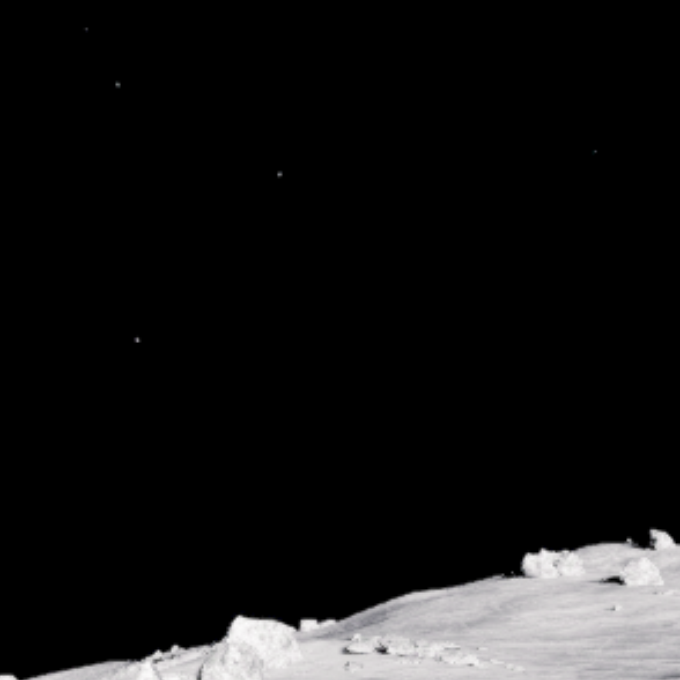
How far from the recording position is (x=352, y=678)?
27.4 meters

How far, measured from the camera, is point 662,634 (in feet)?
133

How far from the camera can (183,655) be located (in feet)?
199

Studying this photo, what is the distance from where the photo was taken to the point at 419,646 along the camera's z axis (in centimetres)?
3019

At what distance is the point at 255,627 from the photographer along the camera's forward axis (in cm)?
2974

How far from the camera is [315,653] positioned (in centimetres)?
3157

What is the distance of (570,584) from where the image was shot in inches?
2796

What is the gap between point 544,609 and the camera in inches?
2132

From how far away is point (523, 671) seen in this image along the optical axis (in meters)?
28.8

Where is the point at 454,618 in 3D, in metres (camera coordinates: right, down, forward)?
(8.57, 21.65, 54.60)
